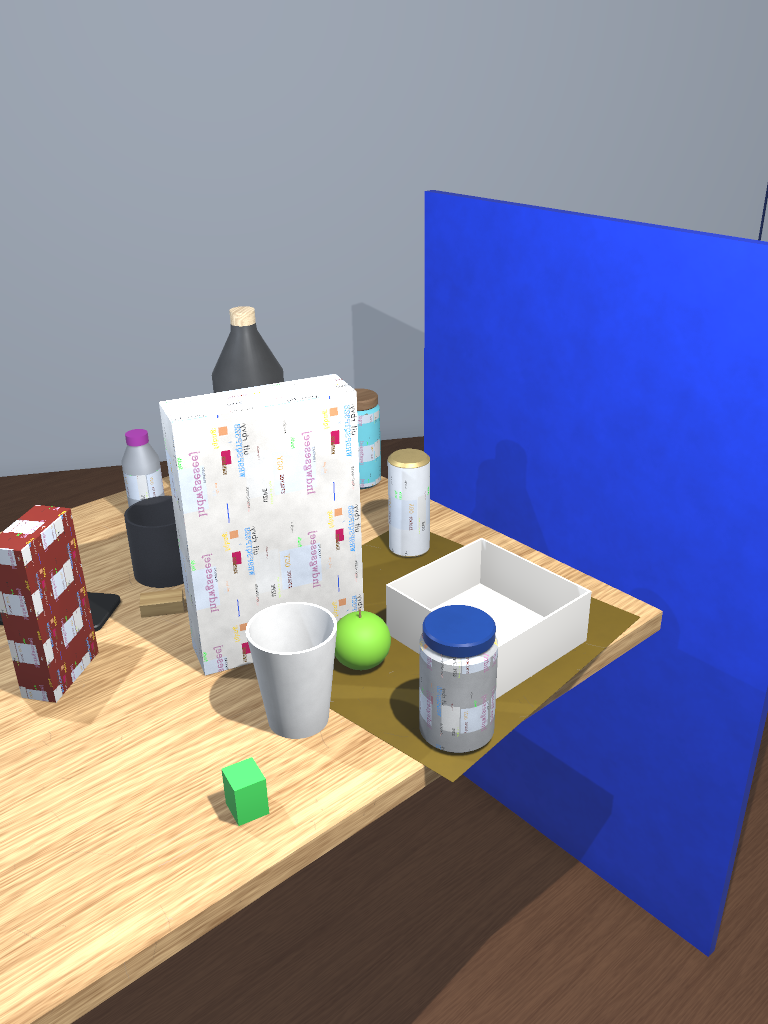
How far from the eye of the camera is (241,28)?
299.2cm

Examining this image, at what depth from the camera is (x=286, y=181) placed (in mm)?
3232

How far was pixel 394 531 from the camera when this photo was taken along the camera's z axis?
46.73 inches

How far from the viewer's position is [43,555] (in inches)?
35.69

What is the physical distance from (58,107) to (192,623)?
8.490 feet

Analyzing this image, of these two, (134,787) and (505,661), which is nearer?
(134,787)

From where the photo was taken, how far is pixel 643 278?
1321mm

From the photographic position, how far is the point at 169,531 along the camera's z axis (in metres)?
1.116

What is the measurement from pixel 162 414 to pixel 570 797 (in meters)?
1.268

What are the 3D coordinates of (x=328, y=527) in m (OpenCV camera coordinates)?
(-0.058, 0.016, 0.972)

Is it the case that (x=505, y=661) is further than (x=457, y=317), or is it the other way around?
(x=457, y=317)

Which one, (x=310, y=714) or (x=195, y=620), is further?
(x=195, y=620)

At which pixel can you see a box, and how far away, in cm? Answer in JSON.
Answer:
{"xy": [45, 603], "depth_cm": 91.8}

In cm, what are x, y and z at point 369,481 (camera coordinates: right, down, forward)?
(-2.1, -4.5, 137.1)

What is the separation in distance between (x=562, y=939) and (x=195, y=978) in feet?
2.179

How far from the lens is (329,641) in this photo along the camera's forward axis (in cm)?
85.7

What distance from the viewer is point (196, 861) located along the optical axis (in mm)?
770

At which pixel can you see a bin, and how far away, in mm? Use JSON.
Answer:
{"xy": [501, 597], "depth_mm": 1109}

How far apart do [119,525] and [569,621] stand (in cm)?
64.8
